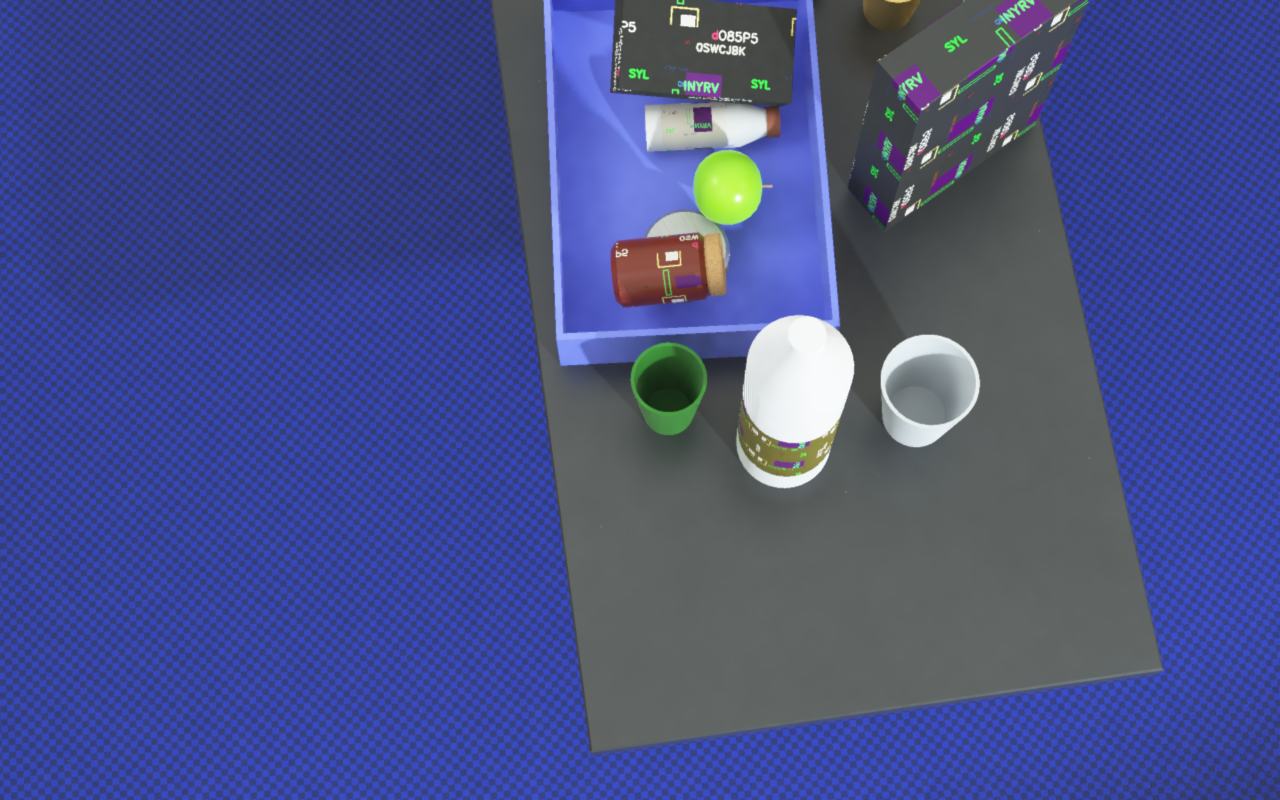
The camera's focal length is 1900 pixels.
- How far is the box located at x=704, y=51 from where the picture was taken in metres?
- approximately 1.79 m
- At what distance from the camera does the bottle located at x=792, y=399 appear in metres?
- approximately 1.54 m
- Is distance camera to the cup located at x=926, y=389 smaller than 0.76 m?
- no
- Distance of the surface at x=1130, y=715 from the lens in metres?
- approximately 2.30 m
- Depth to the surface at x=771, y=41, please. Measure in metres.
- approximately 1.81 m
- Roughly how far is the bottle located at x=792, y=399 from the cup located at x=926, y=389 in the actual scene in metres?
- approximately 0.30 m
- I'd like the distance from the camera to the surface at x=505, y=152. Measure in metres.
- approximately 2.53 m
